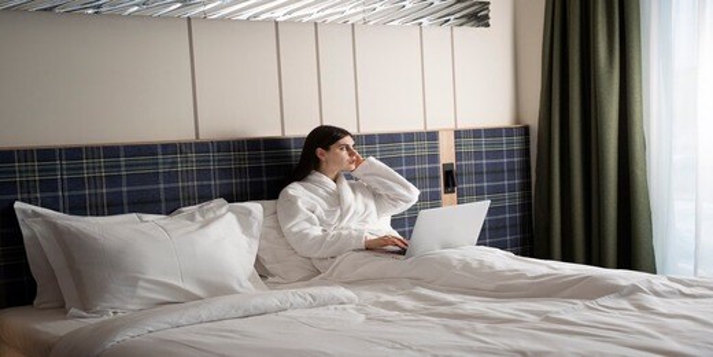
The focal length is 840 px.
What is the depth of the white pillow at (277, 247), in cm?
346.5
